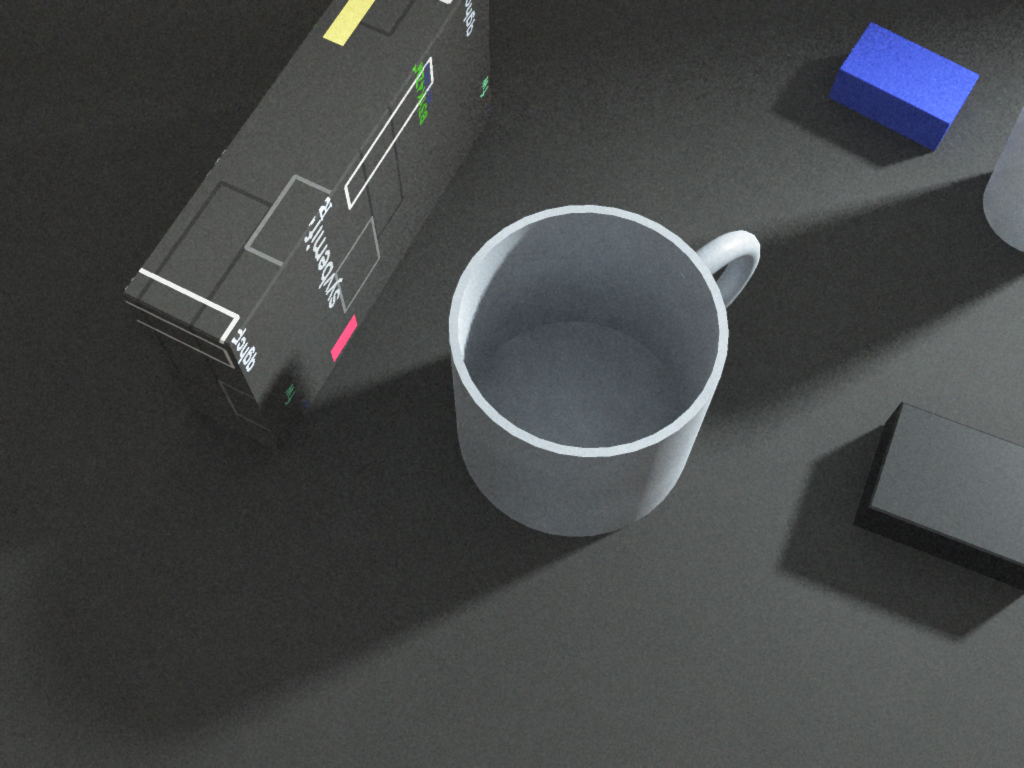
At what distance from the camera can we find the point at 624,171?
53.8 centimetres

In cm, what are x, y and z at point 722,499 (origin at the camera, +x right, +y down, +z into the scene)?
(8.1, 4.4, 48.0)

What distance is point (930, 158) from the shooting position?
21.35 inches

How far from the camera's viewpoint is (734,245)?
1.432 ft

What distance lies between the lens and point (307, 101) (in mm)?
433

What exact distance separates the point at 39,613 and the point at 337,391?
0.452ft

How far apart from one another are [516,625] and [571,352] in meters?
0.111

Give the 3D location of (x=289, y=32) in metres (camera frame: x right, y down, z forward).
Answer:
(-0.101, -0.159, 0.566)

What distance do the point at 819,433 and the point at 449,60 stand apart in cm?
20.3

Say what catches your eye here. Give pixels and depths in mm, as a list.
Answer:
- mug (588,362): 498 mm
- block (902,85): 532 mm

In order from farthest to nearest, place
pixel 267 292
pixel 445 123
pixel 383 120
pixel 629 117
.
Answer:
1. pixel 629 117
2. pixel 445 123
3. pixel 383 120
4. pixel 267 292

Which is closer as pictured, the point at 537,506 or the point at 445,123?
the point at 537,506

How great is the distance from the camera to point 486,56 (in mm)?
506

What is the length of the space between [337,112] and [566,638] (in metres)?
0.206

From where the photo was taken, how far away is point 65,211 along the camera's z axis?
1.734 ft

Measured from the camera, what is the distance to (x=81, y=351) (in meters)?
0.503

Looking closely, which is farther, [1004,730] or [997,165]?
[997,165]

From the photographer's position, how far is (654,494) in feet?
1.494
